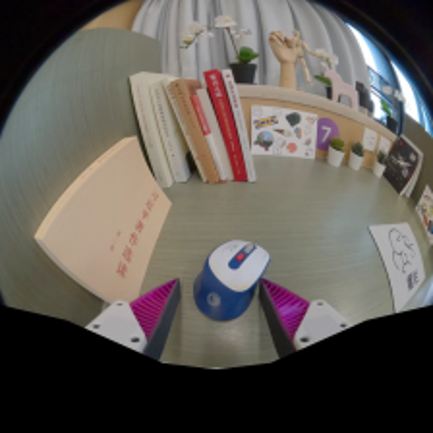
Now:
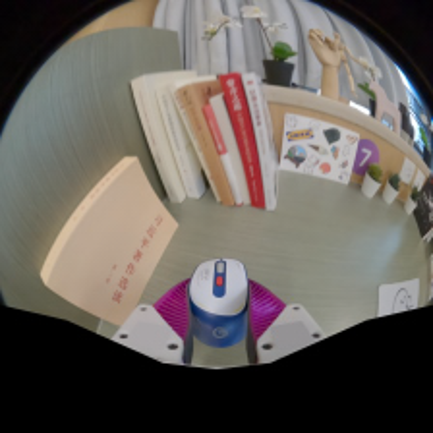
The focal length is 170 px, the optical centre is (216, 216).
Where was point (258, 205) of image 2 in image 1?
[240, 179]
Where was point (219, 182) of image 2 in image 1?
[205, 161]
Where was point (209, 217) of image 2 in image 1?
[199, 194]
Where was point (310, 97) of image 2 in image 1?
[271, 90]
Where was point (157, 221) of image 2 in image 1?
[154, 196]
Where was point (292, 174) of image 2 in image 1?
[263, 157]
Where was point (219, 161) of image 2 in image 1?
[204, 140]
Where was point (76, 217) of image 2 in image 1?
[84, 177]
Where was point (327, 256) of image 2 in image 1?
[311, 208]
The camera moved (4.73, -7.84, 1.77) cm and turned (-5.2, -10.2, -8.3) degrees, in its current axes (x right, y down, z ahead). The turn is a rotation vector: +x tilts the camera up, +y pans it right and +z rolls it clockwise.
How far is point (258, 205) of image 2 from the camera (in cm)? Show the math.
In image 1: (240, 179)
Lens distortion: small
Corrected for the turn = (240, 179) rotated by (5.2, 10.2, 8.3) degrees = (280, 167)
Shift in y = 167 - 205 = -38 px
Pixels from centre = 167 - 216 = -49 px
Depth = (focal length × move down - pixels from centre × move ahead) / shift = (170 × (-7.84) - (-49) × 1.77) / (-38) = (-1332.8 - (-86.73)) / (-38) = -1246.07 / (-38) = 32.8 cm
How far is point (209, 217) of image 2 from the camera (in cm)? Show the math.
In image 1: (199, 194)
Lens distortion: small
Corrected for the turn = (199, 194) rotated by (5.2, 10.2, 8.3) degrees = (234, 178)
Shift in y = 178 - 217 = -39 px
Pixels from centre = 178 - 216 = -38 px
Depth = (focal length × move down - pixels from centre × move ahead) / shift = (170 × (-7.84) - (-38) × 1.77) / (-39) = (-1332.8 - (-67.26)) / (-39) = -1265.54 / (-39) = 32.4 cm
